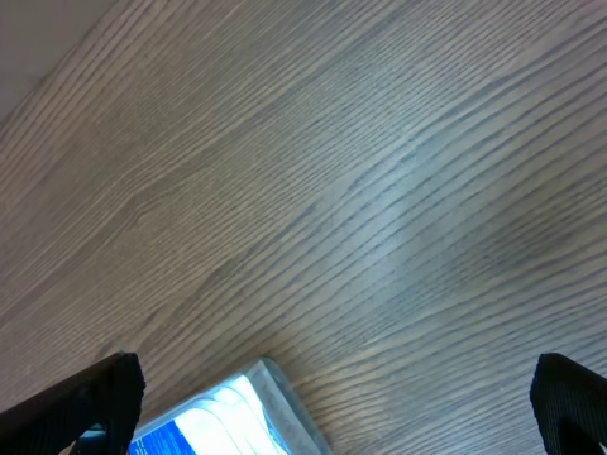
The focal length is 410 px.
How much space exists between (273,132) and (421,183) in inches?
5.03

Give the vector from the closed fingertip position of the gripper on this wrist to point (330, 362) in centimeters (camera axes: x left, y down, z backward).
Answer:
(-1.7, 8.0, -25.2)

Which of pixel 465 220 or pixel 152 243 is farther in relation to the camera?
pixel 152 243

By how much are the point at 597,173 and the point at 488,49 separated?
11.3cm

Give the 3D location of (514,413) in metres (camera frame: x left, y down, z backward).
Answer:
(-0.160, 0.142, -0.299)

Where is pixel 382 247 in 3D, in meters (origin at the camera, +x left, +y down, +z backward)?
(-0.063, 0.015, -0.320)

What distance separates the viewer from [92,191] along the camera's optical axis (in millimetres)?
414

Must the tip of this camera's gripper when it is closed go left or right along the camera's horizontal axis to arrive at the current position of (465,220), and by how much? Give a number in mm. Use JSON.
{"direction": "right", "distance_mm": 114}

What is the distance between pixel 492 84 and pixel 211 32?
0.757 feet

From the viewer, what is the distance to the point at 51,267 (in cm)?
44.5

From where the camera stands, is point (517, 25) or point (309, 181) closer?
point (517, 25)

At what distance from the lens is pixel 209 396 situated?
33.7 cm

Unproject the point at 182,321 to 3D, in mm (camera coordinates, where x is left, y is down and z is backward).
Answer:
(113, 89, -395)

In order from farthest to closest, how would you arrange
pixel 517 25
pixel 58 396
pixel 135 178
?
pixel 135 178 → pixel 517 25 → pixel 58 396

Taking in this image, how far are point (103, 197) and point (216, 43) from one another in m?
0.185

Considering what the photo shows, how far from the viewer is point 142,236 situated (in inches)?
15.75

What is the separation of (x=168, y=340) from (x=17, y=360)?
210 mm

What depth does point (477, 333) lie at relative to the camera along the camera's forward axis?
11.90 inches

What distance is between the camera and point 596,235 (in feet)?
0.876

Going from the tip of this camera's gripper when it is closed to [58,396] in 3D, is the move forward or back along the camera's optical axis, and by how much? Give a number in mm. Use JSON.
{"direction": "back", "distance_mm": 22}

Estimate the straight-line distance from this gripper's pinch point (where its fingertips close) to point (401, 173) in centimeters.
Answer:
23.7

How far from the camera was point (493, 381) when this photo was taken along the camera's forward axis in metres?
0.302

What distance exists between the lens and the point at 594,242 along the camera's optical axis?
0.878 ft

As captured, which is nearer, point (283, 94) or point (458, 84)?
point (458, 84)

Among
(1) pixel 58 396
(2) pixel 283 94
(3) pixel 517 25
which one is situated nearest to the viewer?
(1) pixel 58 396

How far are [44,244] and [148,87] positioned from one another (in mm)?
204

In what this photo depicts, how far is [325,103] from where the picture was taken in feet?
1.059
